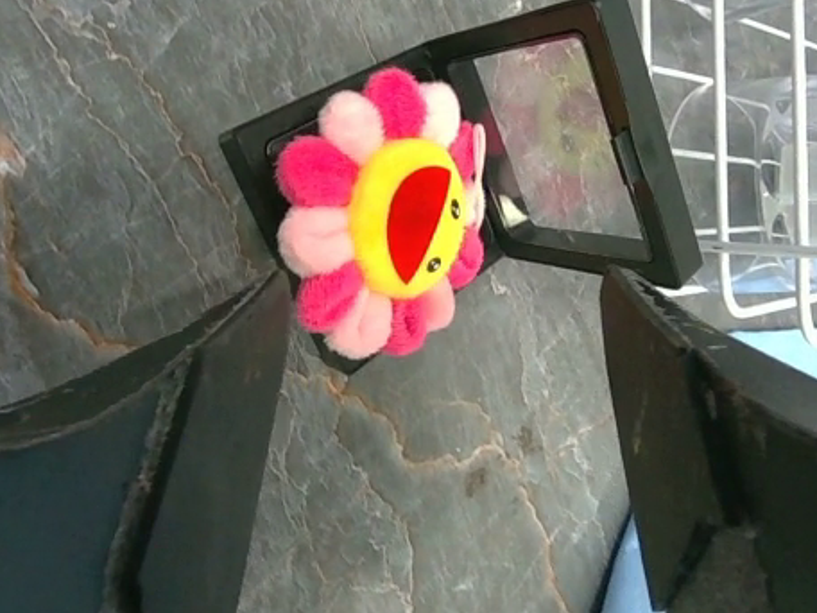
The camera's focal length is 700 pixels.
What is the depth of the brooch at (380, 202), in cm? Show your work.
Physical span: about 6.9 cm
Endpoints: (380, 70), (380, 352)
Apparent span = 352 - 70 = 282 px
Depth = focal length * physical span / apparent span = 700 * 6.9 / 282 = 17.1 cm
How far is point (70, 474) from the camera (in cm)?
6.4
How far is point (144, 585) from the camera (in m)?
0.079
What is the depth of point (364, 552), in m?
0.194
